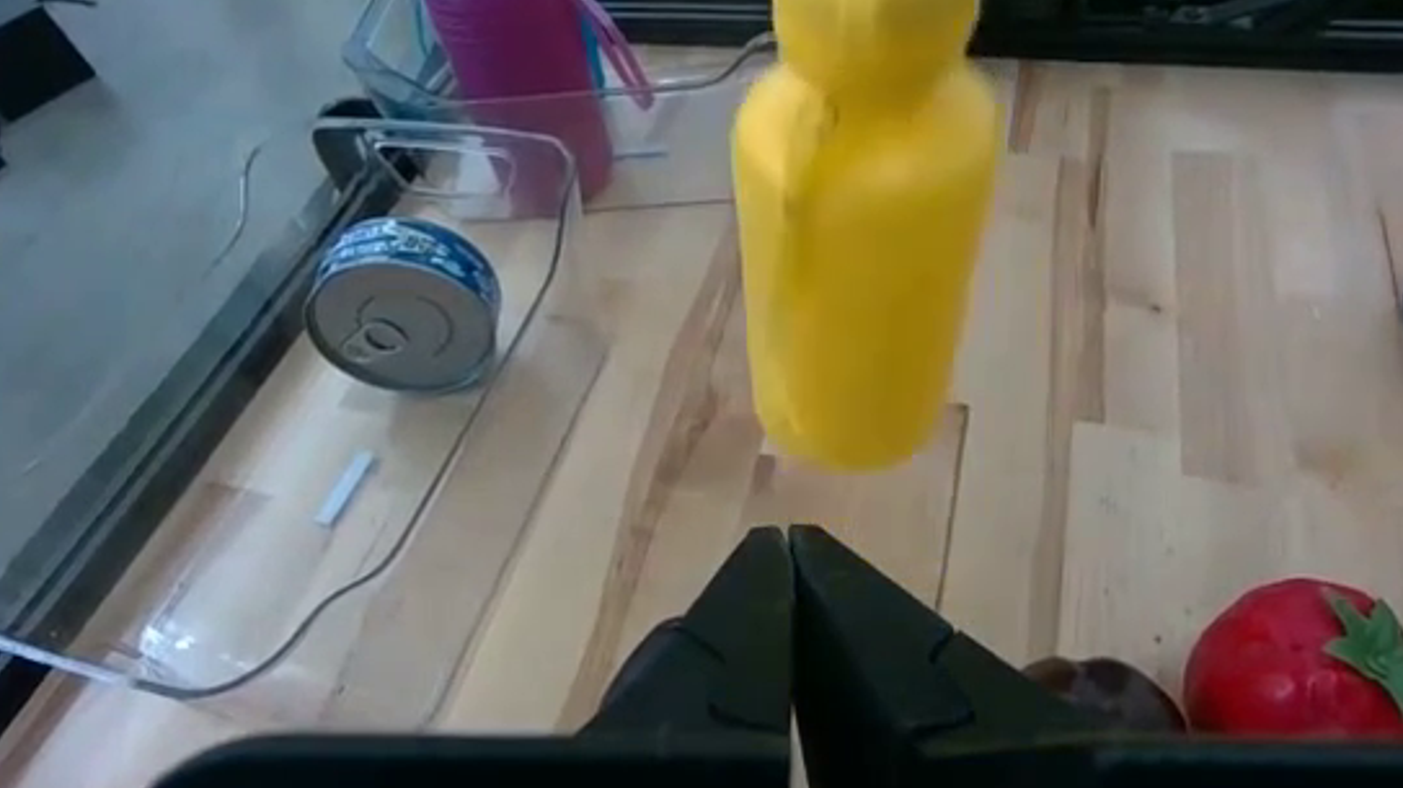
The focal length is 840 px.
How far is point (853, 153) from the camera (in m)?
0.192
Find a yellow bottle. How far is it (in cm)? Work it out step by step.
Position in the image: (861, 197)
Edges: (737, 205), (990, 205)
Span in the image = 990 - 737 = 253 px
Physical span ~ 6.4 cm
Depth = focal length * physical span / span in the image = 840 * 6.4 / 253 = 21.2 cm
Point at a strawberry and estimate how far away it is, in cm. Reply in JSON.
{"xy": [1319, 662], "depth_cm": 23.6}
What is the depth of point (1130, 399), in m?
0.368
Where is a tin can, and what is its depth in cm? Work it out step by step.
Position in the image: (401, 303)
Edges: (306, 304), (499, 304)
Span in the image = 499 - 306 = 193 px
Physical span ~ 8.6 cm
Depth = focal length * physical span / span in the image = 840 * 8.6 / 193 = 37.4 cm
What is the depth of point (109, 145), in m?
2.277
